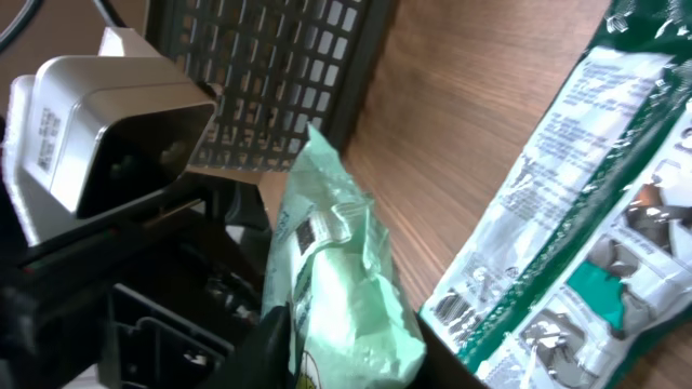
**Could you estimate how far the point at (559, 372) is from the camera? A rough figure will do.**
about 0.20 meters

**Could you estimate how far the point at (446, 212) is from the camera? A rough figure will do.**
about 0.32 meters

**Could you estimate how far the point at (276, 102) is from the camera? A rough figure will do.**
about 0.45 meters

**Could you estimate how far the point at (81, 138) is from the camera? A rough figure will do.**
about 0.08 meters

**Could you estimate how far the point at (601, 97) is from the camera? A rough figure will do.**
about 0.21 meters

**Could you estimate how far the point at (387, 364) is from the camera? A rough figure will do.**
about 0.06 meters

